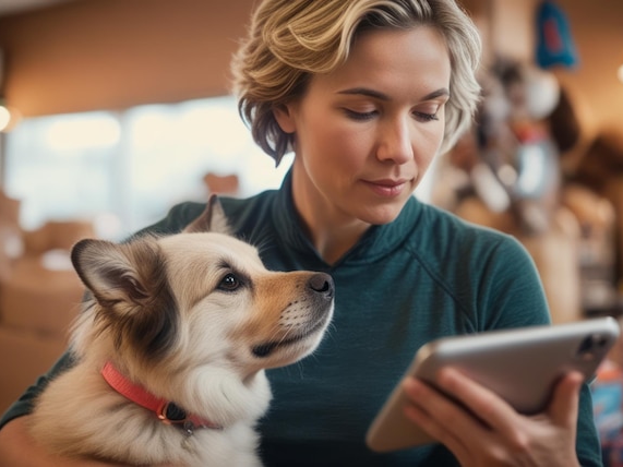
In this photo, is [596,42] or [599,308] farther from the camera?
[596,42]

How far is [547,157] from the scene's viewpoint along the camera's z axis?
402 cm

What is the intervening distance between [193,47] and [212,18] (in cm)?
50

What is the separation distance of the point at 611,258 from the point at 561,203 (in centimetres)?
78

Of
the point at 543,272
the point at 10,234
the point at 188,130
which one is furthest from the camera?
the point at 188,130

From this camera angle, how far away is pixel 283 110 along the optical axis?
1.04 m

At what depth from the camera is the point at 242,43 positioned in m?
1.10

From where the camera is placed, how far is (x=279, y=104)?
1031 mm

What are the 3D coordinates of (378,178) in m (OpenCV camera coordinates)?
(0.10, -0.08, 0.92)

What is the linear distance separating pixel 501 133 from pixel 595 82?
2.23m

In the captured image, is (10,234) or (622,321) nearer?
(10,234)

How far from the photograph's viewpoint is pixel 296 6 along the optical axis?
0.94m

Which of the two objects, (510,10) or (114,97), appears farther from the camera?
(114,97)

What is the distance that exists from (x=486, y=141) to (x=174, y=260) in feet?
8.99

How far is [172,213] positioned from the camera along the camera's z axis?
3.89 ft

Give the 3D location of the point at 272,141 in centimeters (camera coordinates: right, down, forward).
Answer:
(-7, -16, 110)

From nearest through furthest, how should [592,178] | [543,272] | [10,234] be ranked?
[10,234] → [543,272] → [592,178]

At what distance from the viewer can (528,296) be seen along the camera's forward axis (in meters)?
0.97

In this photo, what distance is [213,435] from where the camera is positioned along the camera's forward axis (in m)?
0.96

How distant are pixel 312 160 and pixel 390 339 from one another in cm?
30

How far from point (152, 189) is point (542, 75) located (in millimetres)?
4087

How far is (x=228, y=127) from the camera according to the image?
5651 mm

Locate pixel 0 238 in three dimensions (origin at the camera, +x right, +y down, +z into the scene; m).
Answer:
(-1.12, 0.02, 2.33)
